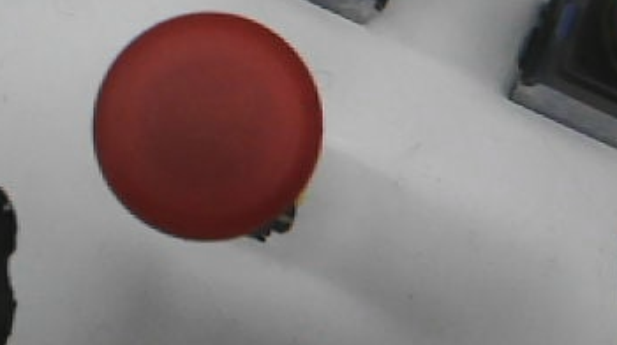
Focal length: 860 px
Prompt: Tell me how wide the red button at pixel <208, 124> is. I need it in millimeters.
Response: 38 millimetres wide.

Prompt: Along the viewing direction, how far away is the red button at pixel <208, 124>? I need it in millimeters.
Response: Roughly 144 millimetres from the viewpoint.

